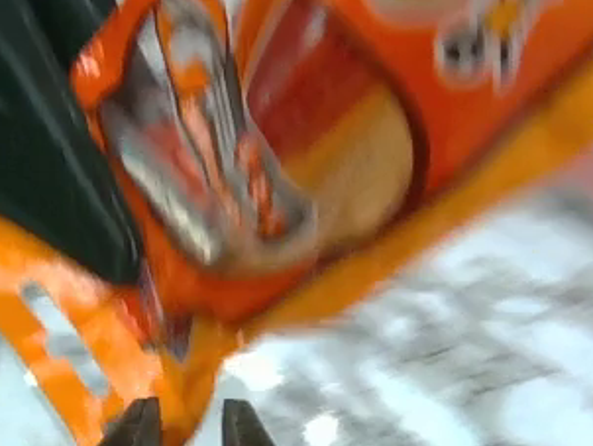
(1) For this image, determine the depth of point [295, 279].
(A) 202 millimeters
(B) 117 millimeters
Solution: B
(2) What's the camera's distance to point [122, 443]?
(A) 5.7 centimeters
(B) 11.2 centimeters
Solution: B
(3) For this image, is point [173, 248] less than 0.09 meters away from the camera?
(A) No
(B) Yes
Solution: A
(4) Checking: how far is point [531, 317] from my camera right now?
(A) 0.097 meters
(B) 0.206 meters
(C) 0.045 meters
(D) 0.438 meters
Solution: D
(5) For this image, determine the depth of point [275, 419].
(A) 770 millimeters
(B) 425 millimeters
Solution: B
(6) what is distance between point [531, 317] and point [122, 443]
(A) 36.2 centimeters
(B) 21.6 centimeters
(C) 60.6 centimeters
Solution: A
